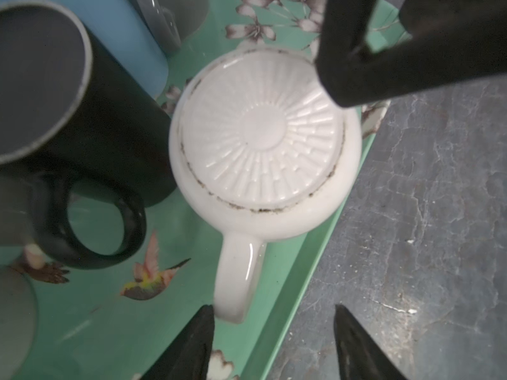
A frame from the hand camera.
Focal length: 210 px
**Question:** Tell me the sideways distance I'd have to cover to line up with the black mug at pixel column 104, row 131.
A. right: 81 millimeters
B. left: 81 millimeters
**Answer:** B. left: 81 millimeters

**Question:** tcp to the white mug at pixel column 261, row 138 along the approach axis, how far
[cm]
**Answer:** 2.5 centimeters

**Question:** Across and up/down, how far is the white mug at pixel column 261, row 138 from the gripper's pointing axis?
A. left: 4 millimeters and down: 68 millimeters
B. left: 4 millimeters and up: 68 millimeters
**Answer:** B. left: 4 millimeters and up: 68 millimeters

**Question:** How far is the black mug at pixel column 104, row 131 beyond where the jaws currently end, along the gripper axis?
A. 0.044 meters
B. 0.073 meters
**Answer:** A. 0.044 meters

